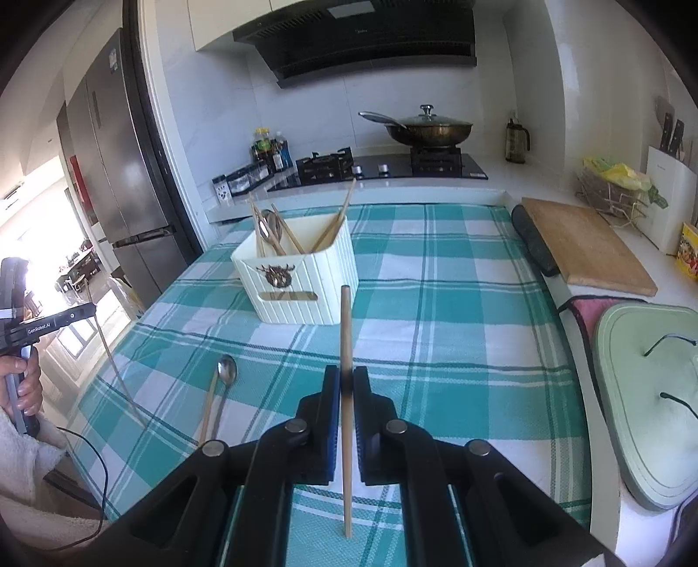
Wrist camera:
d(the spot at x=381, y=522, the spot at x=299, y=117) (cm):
145.6
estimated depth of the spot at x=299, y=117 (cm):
108.7
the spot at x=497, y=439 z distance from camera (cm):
21.9
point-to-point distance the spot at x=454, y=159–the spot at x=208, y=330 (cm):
87.7
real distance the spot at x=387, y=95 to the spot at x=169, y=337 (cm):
122.4
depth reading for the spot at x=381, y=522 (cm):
18.4
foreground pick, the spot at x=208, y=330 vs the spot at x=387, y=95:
spot at x=208, y=330
